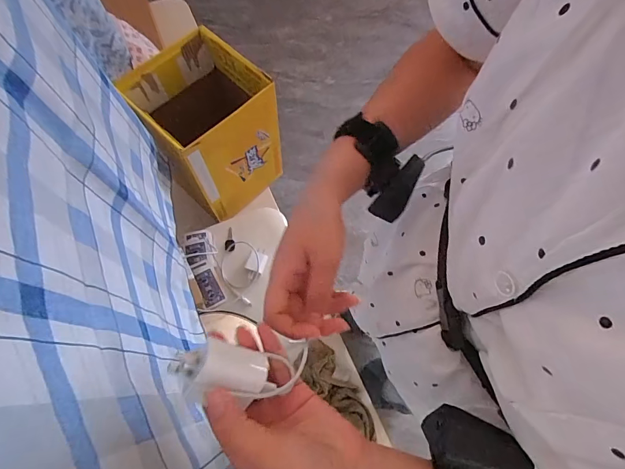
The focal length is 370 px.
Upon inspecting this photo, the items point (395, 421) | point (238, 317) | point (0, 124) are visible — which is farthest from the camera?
point (395, 421)

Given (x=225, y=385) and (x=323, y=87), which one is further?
(x=323, y=87)

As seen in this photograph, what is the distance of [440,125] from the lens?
379 millimetres

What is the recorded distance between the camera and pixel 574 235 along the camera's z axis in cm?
16.6

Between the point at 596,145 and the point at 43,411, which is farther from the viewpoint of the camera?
the point at 43,411

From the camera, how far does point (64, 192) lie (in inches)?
12.51

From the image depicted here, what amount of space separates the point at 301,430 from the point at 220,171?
1.967ft

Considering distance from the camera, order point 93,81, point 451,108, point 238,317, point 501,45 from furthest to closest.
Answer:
point 238,317 > point 93,81 > point 451,108 > point 501,45

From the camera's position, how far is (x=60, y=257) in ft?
0.904

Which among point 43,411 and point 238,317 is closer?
point 43,411

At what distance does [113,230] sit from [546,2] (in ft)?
1.363

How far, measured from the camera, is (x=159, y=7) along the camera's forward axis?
1196mm

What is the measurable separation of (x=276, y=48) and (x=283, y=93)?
23.2 centimetres

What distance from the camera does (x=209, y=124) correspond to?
0.874 metres

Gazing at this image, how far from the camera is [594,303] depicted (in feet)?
0.550

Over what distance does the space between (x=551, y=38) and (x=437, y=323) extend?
9.06 inches

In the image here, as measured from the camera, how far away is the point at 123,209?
0.431 m

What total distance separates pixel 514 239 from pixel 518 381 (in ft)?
0.278

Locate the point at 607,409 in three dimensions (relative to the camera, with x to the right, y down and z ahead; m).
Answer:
(0.133, 0.079, 0.167)

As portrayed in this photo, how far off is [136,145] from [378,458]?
1.660ft

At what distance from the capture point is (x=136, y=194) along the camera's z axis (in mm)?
471

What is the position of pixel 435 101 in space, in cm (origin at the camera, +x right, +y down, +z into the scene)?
(12.5, -13.5, 37.8)

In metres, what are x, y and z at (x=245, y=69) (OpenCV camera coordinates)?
(-0.130, -0.319, 0.720)
